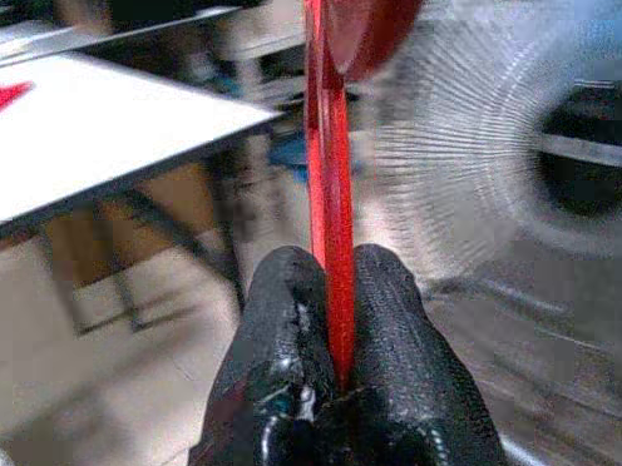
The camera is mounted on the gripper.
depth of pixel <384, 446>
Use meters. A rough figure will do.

About 0.06 meters.

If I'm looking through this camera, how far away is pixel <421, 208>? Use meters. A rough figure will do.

Around 0.51 meters.

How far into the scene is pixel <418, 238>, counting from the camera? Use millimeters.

Depth: 538 millimeters.

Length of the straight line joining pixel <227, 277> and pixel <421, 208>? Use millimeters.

It's about 325 millimeters.

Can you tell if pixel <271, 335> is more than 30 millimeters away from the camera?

yep

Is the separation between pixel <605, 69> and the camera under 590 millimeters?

yep

